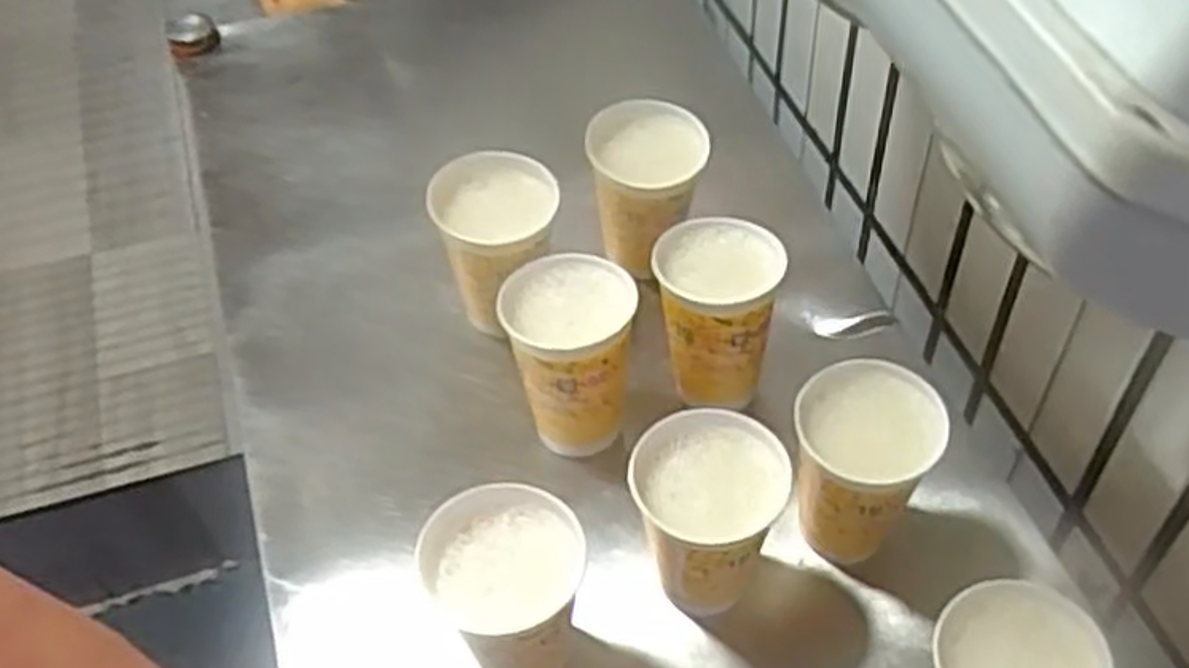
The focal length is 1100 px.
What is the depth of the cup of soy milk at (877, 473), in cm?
61.4
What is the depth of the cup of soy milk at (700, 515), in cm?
58.1
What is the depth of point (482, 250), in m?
0.659
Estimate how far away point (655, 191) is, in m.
0.706
